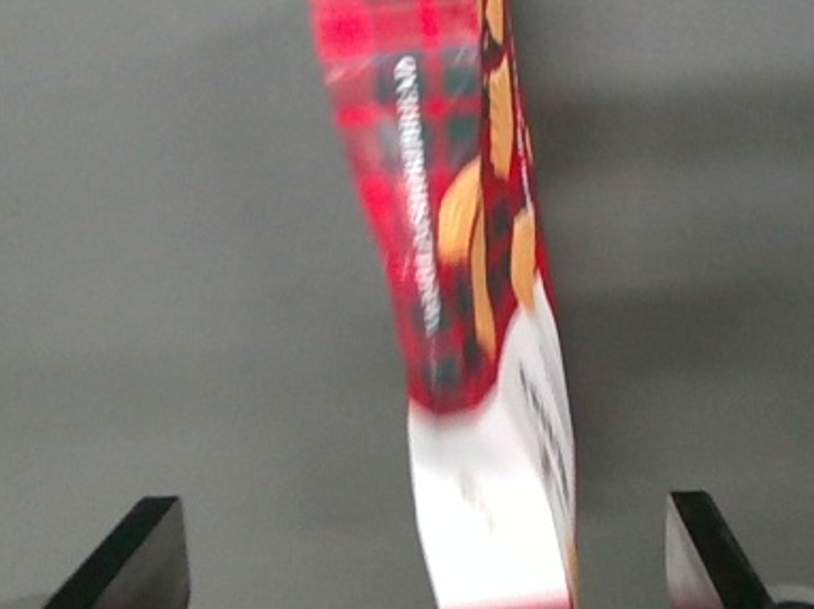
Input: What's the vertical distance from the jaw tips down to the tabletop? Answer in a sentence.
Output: The drop is 0.161 m.
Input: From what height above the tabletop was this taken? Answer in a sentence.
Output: It's 0.297 m up.
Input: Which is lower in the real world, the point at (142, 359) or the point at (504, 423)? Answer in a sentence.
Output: It's the point at (142, 359).
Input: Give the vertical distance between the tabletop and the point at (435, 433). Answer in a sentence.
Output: Its height is 0.095 m.
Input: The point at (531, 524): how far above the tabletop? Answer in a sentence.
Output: Its height is 0.090 m.
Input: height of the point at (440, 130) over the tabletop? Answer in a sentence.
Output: Its height is 0.097 m.
